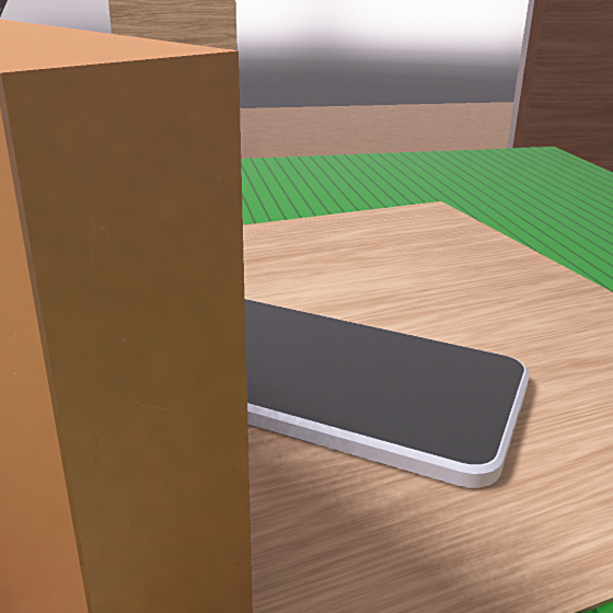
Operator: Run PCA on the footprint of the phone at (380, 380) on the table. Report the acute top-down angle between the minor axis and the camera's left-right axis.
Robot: 66 degrees
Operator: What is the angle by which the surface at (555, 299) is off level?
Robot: 0 degrees
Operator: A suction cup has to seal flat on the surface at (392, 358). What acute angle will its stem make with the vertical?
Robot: 0 degrees
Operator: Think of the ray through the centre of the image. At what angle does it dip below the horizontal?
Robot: 26 degrees
